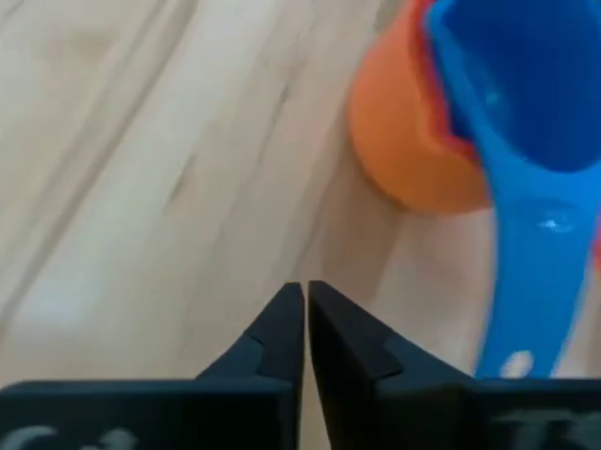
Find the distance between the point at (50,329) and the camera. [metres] 0.118 metres
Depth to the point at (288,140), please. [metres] 0.163 metres
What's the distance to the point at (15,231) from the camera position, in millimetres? 120 millimetres
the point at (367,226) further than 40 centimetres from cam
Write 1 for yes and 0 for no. 0
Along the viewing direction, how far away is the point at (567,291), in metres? 0.121 metres
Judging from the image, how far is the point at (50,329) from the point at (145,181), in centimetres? 5.7 centimetres
